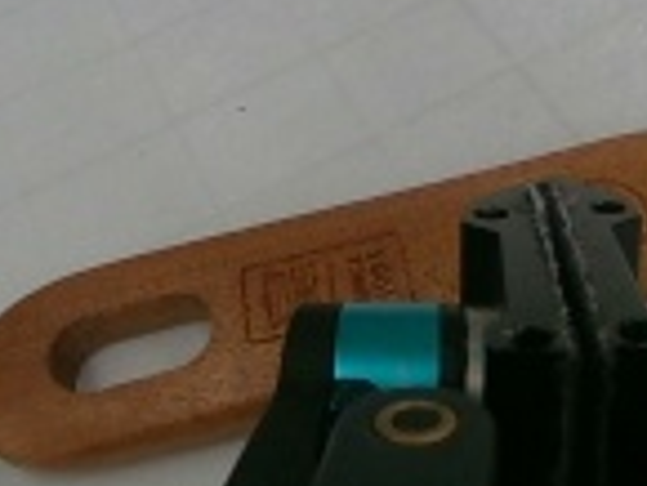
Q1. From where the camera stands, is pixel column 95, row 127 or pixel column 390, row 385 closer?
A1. Pixel column 390, row 385

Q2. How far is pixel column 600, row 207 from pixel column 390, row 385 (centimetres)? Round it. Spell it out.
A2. Three centimetres

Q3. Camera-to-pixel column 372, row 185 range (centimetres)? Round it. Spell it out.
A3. Thirteen centimetres

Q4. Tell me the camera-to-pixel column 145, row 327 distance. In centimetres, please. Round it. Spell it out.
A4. Thirteen centimetres

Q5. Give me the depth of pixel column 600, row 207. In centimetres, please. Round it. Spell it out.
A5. Nine centimetres

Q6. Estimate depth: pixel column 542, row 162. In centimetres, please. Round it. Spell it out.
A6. Twelve centimetres

